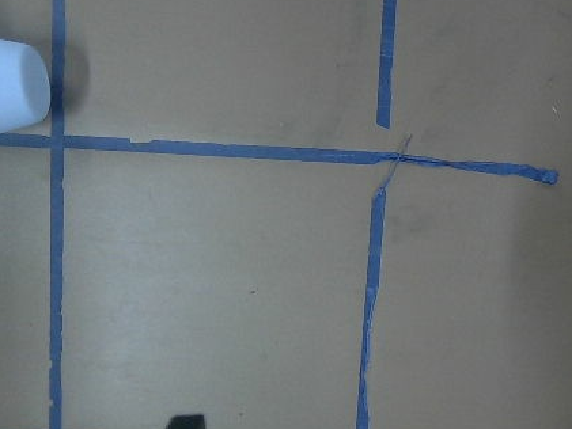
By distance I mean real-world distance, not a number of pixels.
1. Measure how far the spot at x=186, y=363 and the spot at x=291, y=121 are from each other. Use a full sentence.
Measured in 3D, the distance from the spot at x=186, y=363 to the spot at x=291, y=121 is 20.8 centimeters.
2. How far would I have to move to get from the spot at x=430, y=37 to the spot at x=428, y=16 in a straight line? Use a full sentence.
The spot at x=428, y=16 lies at a distance from the spot at x=430, y=37 of about 1.5 centimeters.
3. From this vantage point, how far off is the spot at x=428, y=16? Use a full sentence.
The estimated depth of the spot at x=428, y=16 from the camera is 45.7 centimeters.
4. Is the separation between the spot at x=430, y=37 and the camera under 20 centimeters? Yes or no?
no
5. I want to know how far the spot at x=417, y=0 is from the camera. Use a full sentence.
Seen from the camera, the spot at x=417, y=0 lies at a depth of 45.6 centimeters.
6. The spot at x=291, y=121 is how far from the camera? Use a full sentence.
The depth at the spot at x=291, y=121 is 47.7 centimeters.
7. For this image, determine the depth of the spot at x=186, y=363. Use a full sentence.
Looking through the camera, the spot at x=186, y=363 is about 51.3 centimeters away.
